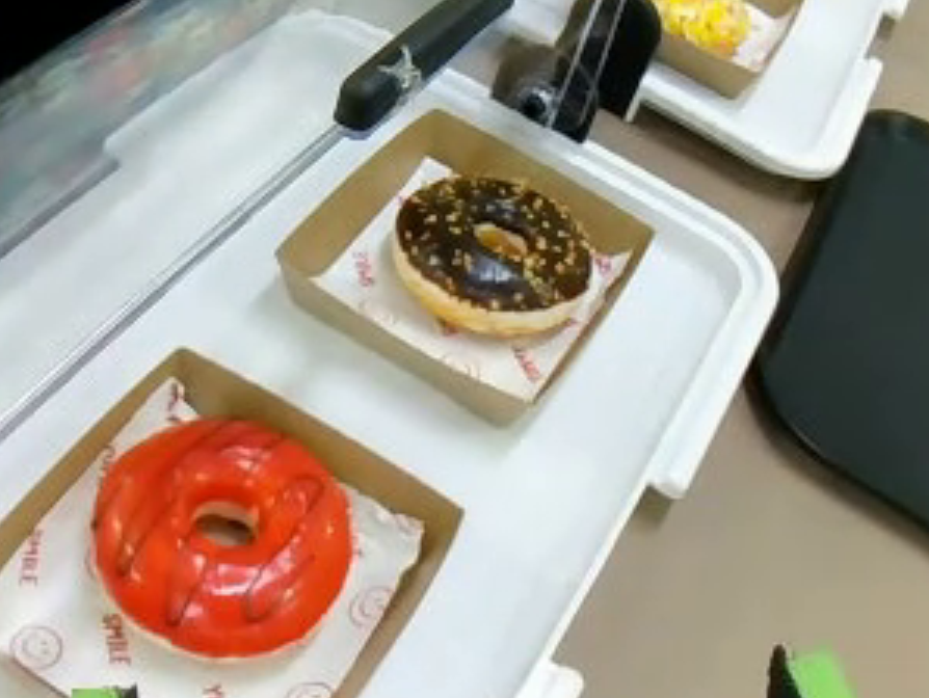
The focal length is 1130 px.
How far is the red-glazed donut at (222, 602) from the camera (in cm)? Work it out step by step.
Physical size ≈ 9.0 cm
Edge pixels: (95, 539), (350, 539)
Size in the image = 350 - 95 = 255 px
Distance = focal length * physical size / size in the image = 1130 * 9.0 / 255 = 39.9 cm
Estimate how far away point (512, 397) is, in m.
0.465
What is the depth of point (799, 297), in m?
0.576
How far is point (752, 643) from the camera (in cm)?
44.6
